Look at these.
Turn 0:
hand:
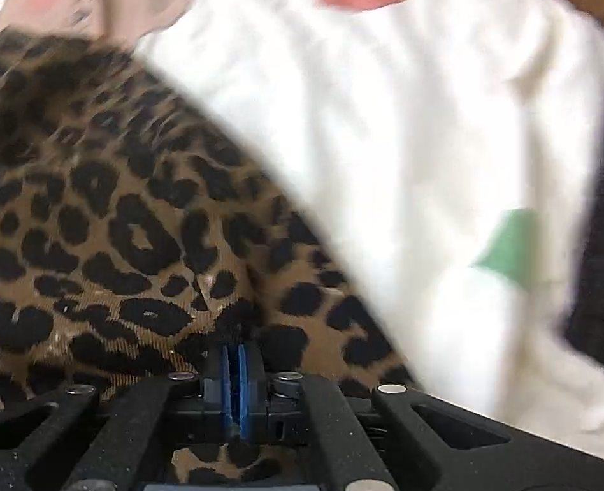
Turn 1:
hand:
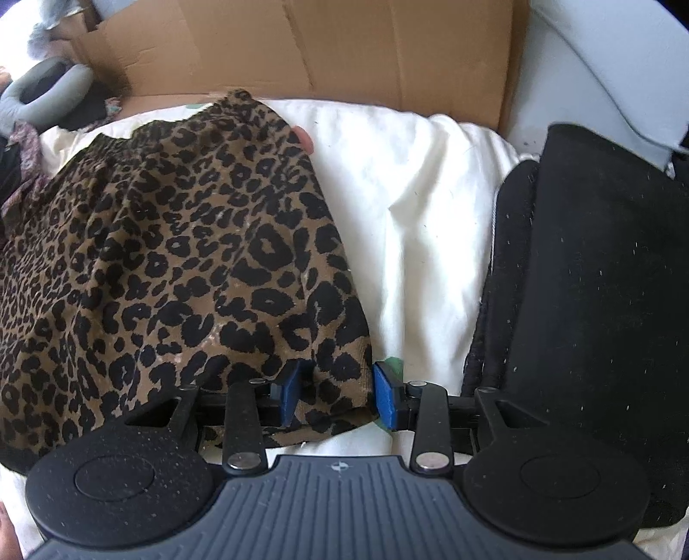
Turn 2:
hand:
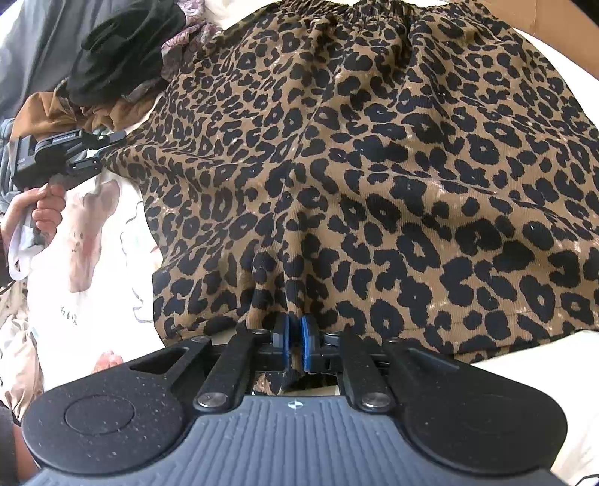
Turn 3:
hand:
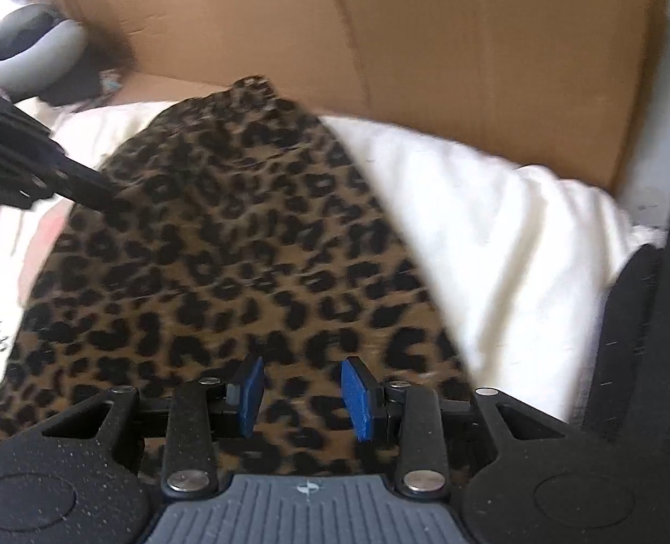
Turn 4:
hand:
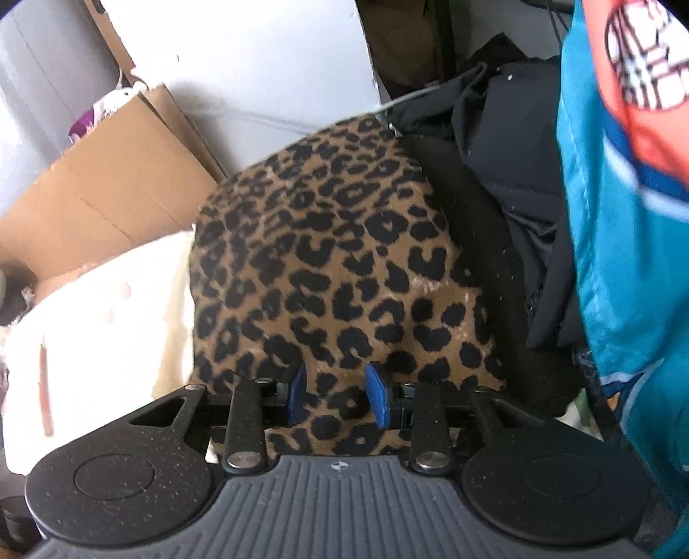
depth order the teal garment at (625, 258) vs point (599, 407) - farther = point (599, 407)
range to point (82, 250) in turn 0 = 17 cm
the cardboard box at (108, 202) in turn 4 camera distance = 33 cm
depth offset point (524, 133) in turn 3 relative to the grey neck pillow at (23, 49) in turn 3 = -20 cm
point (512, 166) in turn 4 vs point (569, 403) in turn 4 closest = point (569, 403) in turn 4
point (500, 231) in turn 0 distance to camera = 21 cm
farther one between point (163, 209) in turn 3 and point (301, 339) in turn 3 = point (163, 209) in turn 3
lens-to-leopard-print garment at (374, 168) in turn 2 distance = 18 cm
